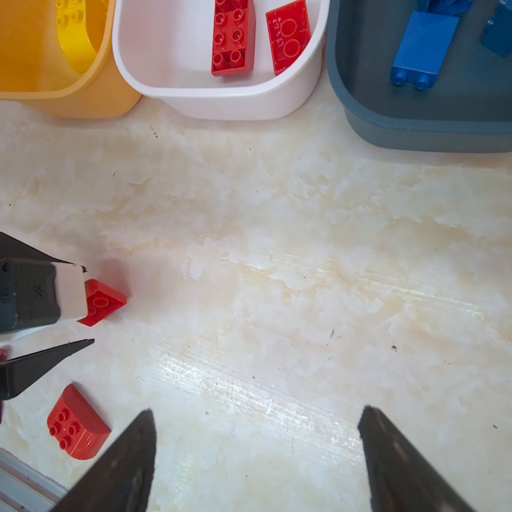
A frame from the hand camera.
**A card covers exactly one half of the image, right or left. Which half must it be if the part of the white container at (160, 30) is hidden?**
Left.

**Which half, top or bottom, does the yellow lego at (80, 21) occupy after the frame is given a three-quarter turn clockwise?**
Bottom.

